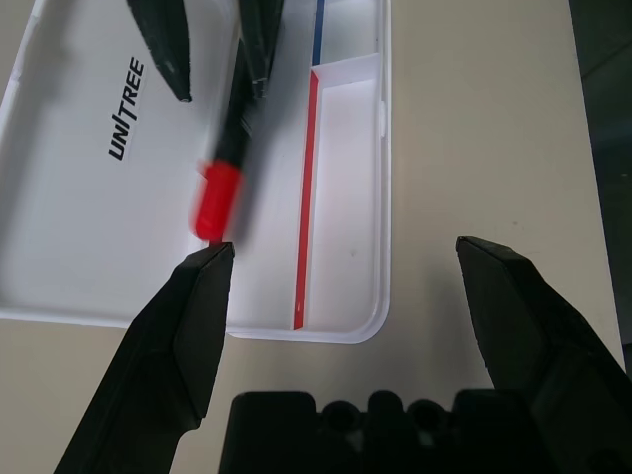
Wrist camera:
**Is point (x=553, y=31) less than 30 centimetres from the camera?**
yes

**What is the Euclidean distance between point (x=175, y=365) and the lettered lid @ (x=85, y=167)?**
12.6 centimetres or so.

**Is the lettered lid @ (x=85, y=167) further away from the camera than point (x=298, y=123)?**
no

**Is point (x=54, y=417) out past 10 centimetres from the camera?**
yes

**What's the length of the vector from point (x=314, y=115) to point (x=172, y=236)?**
Just about 9.6 centimetres.

